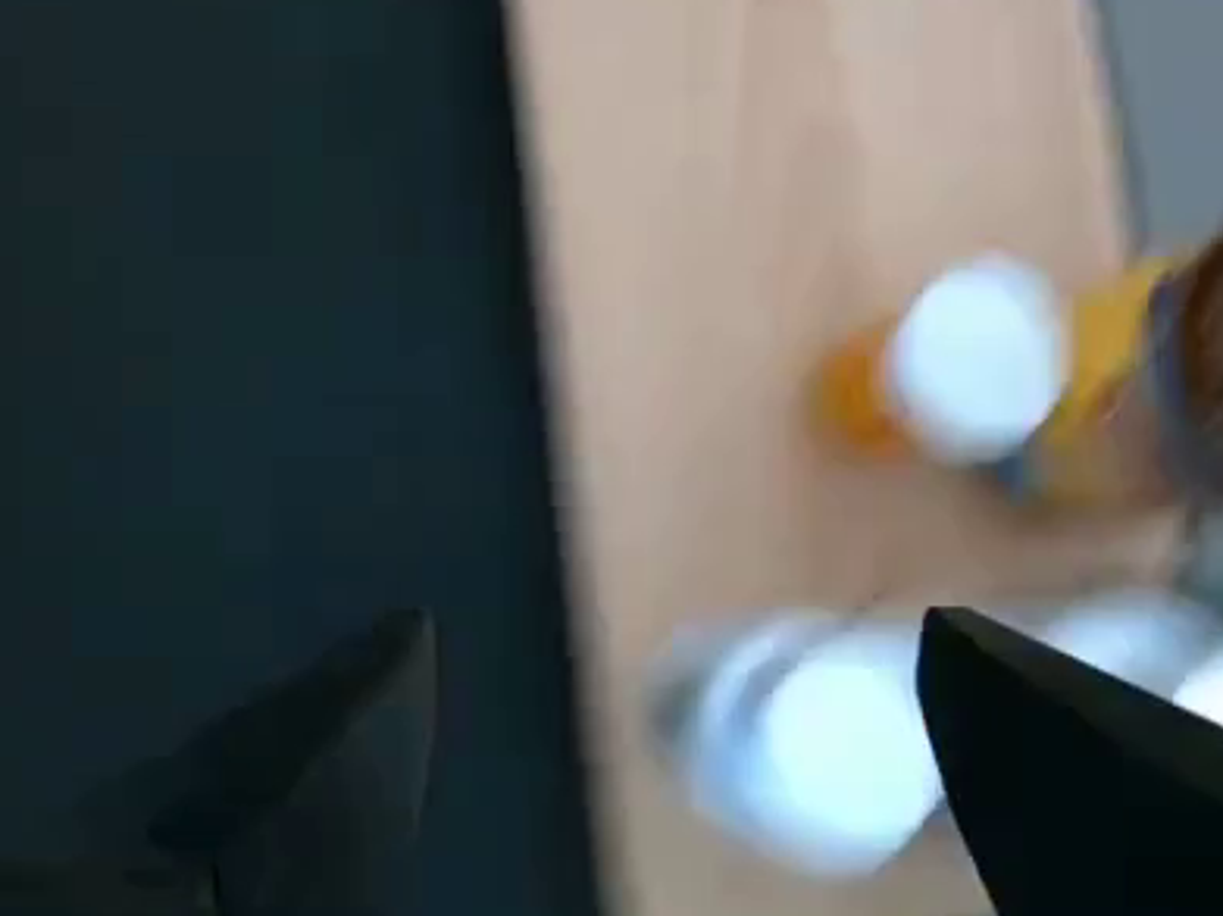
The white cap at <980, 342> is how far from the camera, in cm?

Around 25.7 centimetres.

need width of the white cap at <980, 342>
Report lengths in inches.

Around 1.9 inches.

